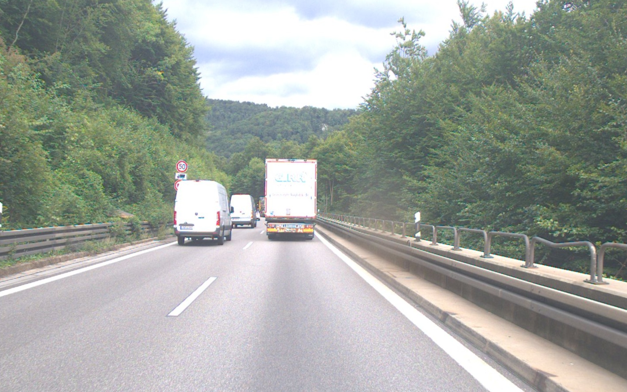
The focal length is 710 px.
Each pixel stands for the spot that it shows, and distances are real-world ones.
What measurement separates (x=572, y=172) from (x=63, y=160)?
19.1m

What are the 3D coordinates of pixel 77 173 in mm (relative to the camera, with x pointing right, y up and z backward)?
(-9046, 830, -27155)

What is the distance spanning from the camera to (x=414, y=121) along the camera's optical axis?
59.2 m

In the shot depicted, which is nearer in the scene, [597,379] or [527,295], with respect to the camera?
[597,379]

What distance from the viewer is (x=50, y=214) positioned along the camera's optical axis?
67.5ft

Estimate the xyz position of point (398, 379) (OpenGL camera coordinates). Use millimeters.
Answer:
(795, -1642, -6637)

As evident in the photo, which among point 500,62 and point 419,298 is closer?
point 419,298

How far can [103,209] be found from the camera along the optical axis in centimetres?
2828

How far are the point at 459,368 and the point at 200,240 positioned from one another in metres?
23.6

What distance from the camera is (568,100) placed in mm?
21050

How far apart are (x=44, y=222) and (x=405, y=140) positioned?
45.8 metres

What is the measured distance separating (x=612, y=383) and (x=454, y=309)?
443 cm

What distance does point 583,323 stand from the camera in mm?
6830

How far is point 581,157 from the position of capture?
885 inches

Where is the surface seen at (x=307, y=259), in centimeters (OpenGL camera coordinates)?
(-20, -195, -2265)

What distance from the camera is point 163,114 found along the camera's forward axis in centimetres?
7787

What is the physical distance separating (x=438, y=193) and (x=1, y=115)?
89.2ft

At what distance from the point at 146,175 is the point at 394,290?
2578 centimetres

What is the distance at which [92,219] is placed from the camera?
26.7 meters

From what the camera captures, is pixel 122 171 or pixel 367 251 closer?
pixel 367 251

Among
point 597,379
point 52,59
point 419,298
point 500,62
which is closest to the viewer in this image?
point 597,379

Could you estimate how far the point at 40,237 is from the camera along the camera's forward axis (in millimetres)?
18501

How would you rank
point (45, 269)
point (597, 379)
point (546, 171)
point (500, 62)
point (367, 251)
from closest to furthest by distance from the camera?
point (597, 379) → point (45, 269) → point (546, 171) → point (367, 251) → point (500, 62)
